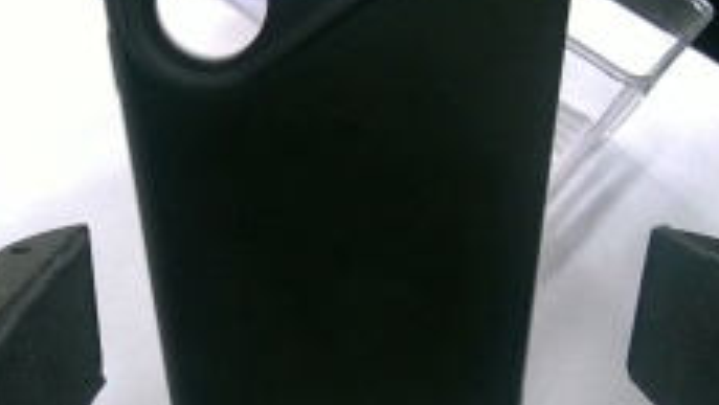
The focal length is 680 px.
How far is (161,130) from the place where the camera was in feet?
0.406

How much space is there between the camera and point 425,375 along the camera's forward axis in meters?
0.159

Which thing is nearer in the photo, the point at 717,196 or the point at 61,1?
the point at 61,1

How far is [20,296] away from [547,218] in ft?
0.798

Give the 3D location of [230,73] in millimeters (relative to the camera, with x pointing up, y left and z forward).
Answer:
(23, 23, 122)

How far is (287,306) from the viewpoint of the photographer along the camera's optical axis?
0.471ft

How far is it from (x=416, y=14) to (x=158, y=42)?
0.046m

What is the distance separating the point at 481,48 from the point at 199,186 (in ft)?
0.191

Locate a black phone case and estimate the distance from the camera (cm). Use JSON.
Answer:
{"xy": [334, 193], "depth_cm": 13.5}

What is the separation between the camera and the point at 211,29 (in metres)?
0.302

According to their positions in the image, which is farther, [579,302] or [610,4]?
[610,4]

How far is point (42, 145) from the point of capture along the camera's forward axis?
22.8 cm

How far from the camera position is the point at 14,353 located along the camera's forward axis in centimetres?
6.8

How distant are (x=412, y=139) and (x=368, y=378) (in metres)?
0.058

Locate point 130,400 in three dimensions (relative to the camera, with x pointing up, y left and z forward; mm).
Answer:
(-54, 63, 178)

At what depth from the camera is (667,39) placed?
29.8cm

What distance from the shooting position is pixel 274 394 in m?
0.152

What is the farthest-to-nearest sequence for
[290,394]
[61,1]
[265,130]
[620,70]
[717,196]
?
1. [717,196]
2. [61,1]
3. [620,70]
4. [290,394]
5. [265,130]
